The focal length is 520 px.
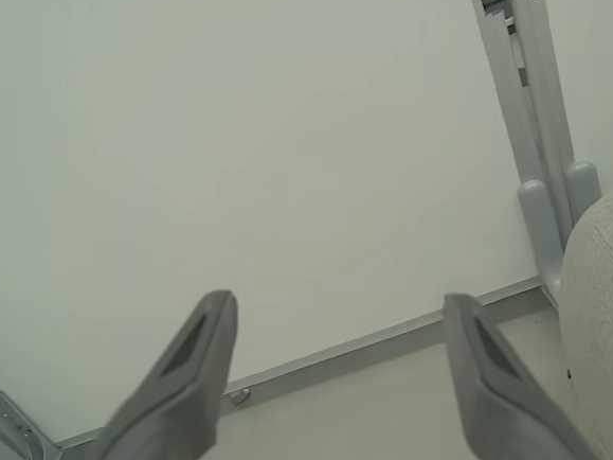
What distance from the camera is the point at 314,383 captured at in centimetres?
87.8

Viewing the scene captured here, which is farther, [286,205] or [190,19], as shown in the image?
[286,205]

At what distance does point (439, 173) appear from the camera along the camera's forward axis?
0.70 metres

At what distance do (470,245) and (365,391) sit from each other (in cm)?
28.2

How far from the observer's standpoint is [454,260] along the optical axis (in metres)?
0.75

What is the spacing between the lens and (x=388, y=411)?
751 mm

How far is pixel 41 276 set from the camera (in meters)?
0.78

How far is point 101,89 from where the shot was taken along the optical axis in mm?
667

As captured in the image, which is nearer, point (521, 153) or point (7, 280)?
point (521, 153)

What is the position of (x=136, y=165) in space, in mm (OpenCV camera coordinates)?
(-226, -84, 707)

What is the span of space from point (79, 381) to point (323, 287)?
0.45 meters

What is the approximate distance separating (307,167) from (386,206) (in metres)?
0.12

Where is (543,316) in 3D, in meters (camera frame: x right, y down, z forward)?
(0.363, 0.132, 0.774)

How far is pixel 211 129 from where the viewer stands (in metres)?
0.68

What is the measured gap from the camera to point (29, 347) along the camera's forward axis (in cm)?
83.7

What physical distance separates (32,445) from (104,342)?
0.27 metres

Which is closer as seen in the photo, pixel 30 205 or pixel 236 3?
pixel 236 3

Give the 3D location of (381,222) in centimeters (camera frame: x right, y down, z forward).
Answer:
(10.7, -1.0, 72.9)

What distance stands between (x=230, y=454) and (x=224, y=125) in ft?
1.69

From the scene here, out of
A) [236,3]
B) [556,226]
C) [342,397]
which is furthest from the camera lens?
[342,397]

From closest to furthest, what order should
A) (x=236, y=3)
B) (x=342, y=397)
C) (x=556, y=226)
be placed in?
1. (x=236, y=3)
2. (x=556, y=226)
3. (x=342, y=397)

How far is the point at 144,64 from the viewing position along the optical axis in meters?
0.65

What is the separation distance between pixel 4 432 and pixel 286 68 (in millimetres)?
753
